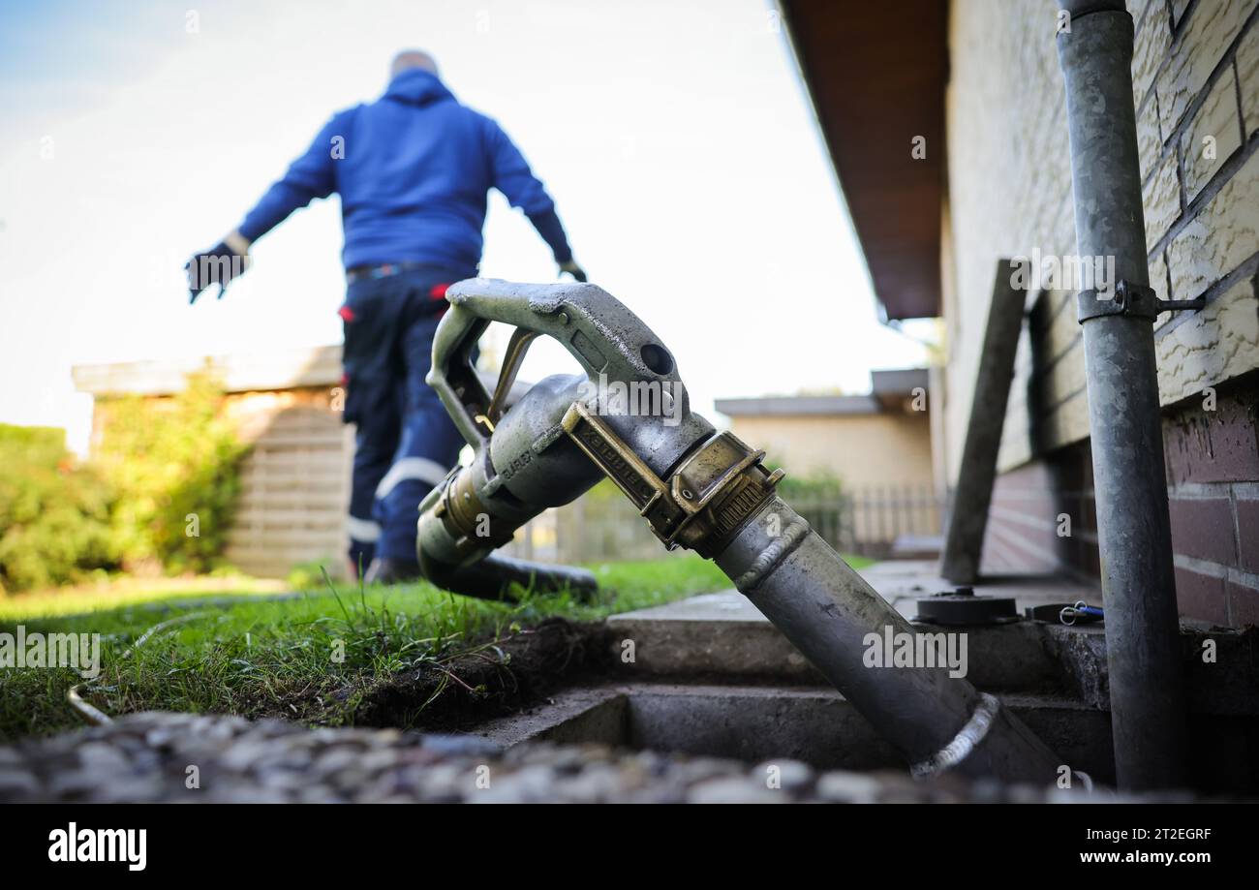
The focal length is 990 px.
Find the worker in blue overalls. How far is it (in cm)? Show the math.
Position in the image: (398, 277)
Edge pixels: (376, 579), (414, 50)
Size in the image = √((414 - 376)² + (579 - 50)²) = 530 px
Physical size ≈ 172.2 cm
Depth = focal length · physical size / size in the image = 990 · 172.2 / 530 = 321.7 cm
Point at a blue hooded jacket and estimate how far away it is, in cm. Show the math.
Position in the image: (411, 179)
Edge pixels: (275, 184), (541, 184)
Size in the image = 541 - 275 = 266 px
Physical size ≈ 87.9 cm
Depth = focal length · physical size / size in the image = 990 · 87.9 / 266 = 327.1 cm
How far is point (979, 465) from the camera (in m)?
2.82
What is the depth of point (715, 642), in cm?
205.6
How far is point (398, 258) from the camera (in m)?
3.16
